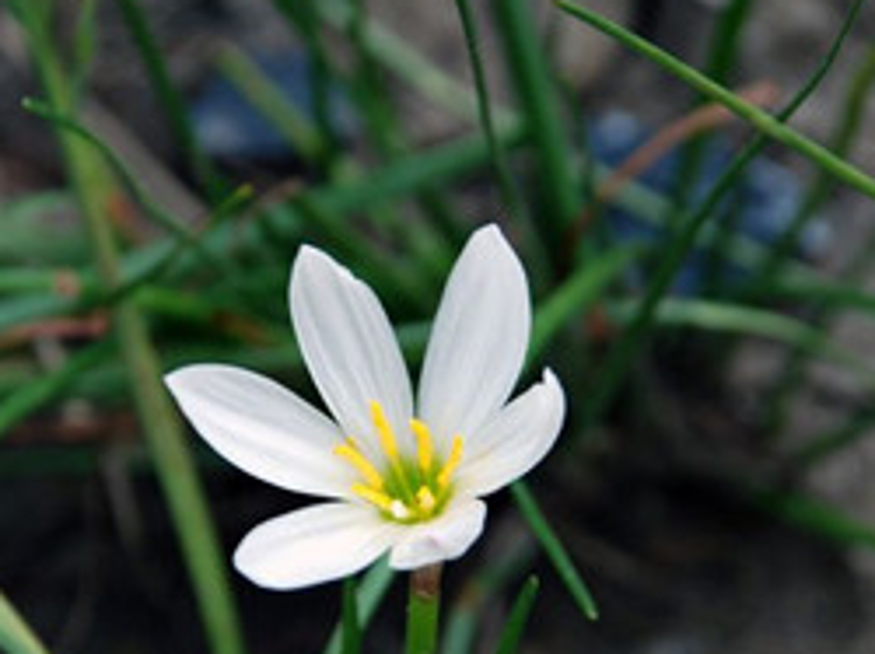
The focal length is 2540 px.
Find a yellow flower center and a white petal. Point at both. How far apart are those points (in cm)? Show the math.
Yellow flower center: at (404, 473), depth ≈ 33.5 cm
White petal: at (477, 337), depth ≈ 32.1 cm
Offset across the image ≈ 2.0 cm
Depth offset = 33.5 - 32.1 = 1.4 cm
Straight-line distance = √(offset across the image² + depth offset²) = √(2.0² + 1.4²) = 2.4 cm
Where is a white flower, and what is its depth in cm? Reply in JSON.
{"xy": [383, 421], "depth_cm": 33.2}
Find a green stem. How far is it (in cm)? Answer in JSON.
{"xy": [162, 442], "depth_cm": 40.5}
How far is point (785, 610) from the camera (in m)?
0.46
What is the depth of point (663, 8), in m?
0.52
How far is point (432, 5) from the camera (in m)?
0.53
